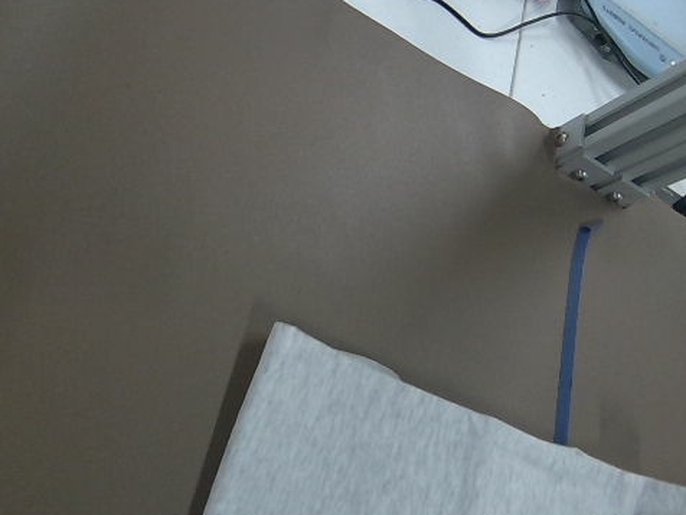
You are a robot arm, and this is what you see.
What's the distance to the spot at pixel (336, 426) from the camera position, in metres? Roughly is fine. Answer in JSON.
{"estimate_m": 0.30}

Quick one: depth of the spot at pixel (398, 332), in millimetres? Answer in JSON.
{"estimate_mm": 337}

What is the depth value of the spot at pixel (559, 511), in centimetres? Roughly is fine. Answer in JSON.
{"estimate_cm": 35}

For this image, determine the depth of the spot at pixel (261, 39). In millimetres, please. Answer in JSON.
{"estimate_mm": 345}

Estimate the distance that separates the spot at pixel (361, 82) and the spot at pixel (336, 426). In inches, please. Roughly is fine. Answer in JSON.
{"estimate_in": 7}

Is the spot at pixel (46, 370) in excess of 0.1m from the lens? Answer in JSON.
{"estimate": true}

